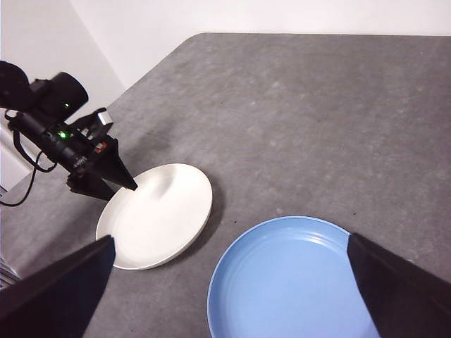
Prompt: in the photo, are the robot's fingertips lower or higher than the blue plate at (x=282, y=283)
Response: higher

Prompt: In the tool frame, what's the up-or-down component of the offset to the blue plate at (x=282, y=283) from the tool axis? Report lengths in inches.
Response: 7.7 in down

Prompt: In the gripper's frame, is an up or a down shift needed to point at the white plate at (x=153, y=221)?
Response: down

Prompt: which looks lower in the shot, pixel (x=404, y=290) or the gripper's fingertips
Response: pixel (x=404, y=290)

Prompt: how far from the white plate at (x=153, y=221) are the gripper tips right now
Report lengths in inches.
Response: 16.3 in

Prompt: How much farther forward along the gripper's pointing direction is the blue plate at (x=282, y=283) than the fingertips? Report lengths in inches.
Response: 8.0 in

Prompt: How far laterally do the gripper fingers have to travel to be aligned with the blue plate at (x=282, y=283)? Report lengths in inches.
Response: 2.4 in right

